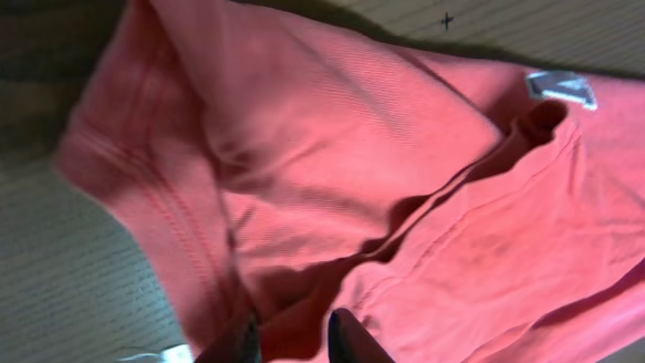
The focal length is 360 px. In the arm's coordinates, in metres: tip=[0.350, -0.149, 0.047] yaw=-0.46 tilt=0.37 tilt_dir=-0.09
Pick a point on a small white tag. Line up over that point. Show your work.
Small white tag: at (560, 84)
Spot straight below the gripper: (246, 243)
Offset right in the picture ≈ 0.155 m
Offset up in the picture ≈ 0.062 m
Picture right, in the arm's axes = (cos(yaw), sin(yaw)) = (cos(-0.46), sin(-0.46)) = (0.896, -0.444)
Picture up, in the arm's axes = (-sin(yaw), cos(yaw)) = (0.444, 0.896)
Move = offset right × picture right + offset up × picture up = 0.155 × (0.896, -0.444) + 0.062 × (0.444, 0.896) = (0.166, -0.013) m
New position = tip + move = (0.350, -0.149) + (0.166, -0.013) = (0.516, -0.162) m
Distance to move = √(0.166² + (-0.013)²) = 0.167 m
Already lined up (within 0.02 m)? 0.167 ≥ 0.02, so no
